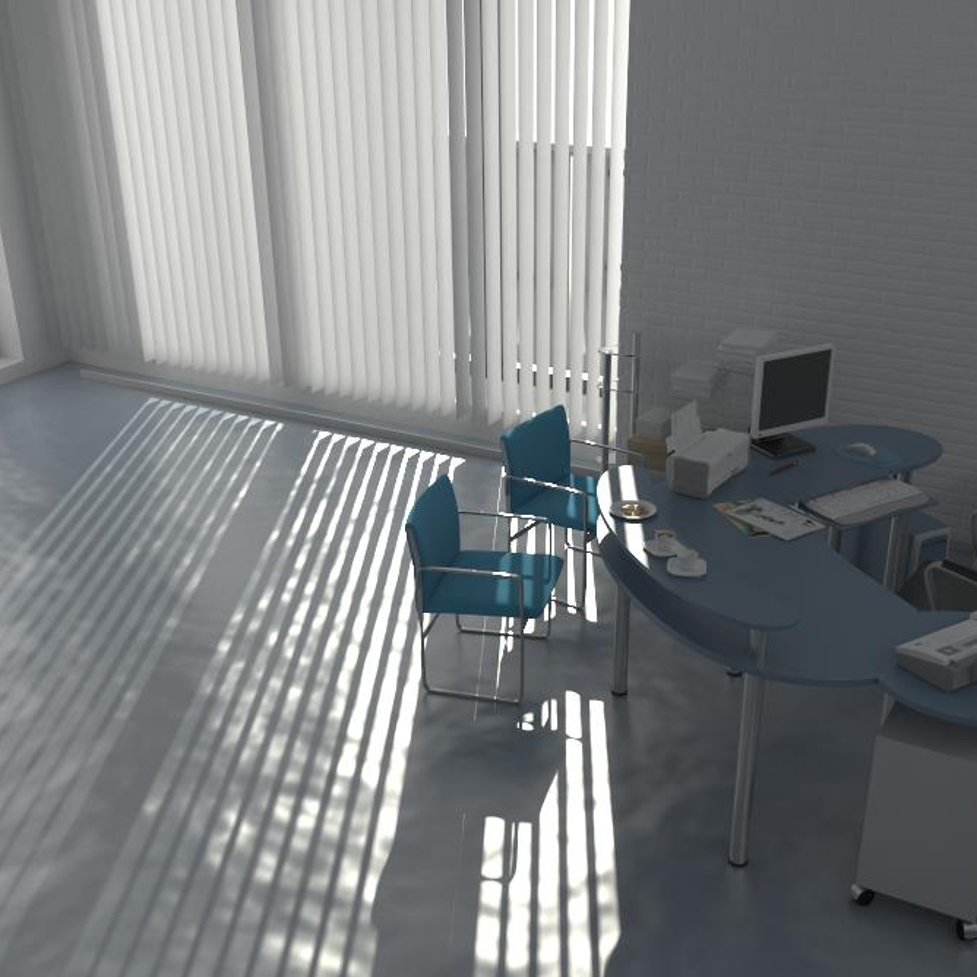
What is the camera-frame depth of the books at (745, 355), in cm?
600.3
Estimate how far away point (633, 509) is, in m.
4.323
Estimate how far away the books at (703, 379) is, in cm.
617.2
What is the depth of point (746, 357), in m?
6.000
